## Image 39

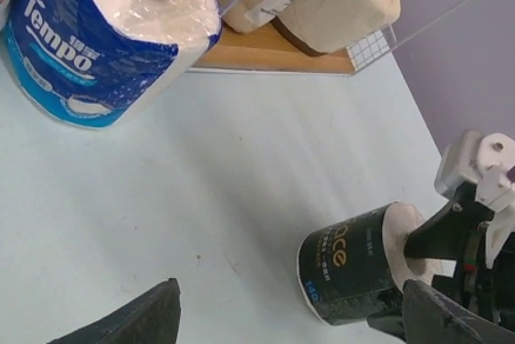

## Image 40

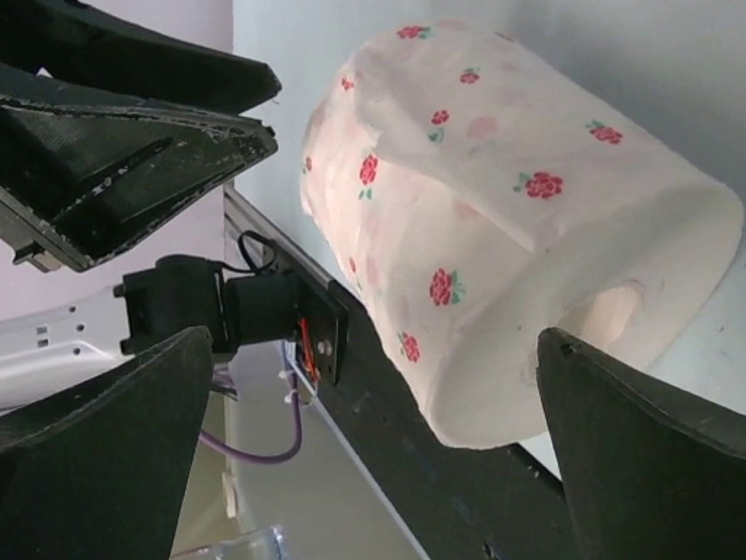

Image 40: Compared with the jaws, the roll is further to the right in the image.
